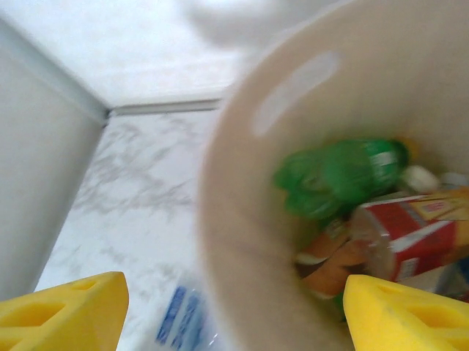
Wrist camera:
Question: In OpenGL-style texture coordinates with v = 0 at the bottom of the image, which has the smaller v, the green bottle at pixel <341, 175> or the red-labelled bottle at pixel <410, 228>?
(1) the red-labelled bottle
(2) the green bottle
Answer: (1)

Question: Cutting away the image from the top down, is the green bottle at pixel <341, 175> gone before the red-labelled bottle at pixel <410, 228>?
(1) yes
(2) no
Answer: (1)

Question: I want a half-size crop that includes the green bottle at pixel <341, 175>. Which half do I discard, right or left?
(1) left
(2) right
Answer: (1)

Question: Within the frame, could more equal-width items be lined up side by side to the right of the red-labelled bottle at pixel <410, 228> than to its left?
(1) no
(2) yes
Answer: (1)

